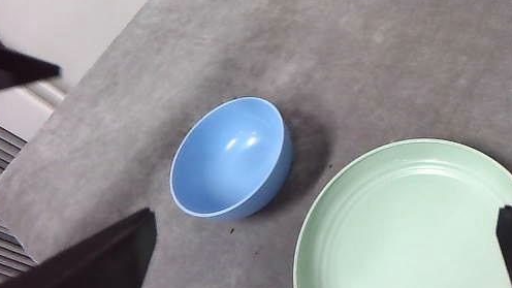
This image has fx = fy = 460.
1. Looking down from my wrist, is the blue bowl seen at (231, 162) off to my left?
yes
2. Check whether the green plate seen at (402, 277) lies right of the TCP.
yes
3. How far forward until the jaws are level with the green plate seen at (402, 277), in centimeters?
Approximately 19.7 centimeters.
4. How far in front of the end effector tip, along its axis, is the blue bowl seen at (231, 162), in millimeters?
366 millimeters ahead.
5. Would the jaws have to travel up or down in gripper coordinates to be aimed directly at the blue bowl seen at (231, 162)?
For pointing at the blue bowl seen at (231, 162), the required vertical shift in the gripper's own frame is down.
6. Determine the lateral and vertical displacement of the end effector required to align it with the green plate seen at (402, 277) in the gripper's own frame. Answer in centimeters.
Shift 6.1 centimeters to the right and 19.0 centimeters down.
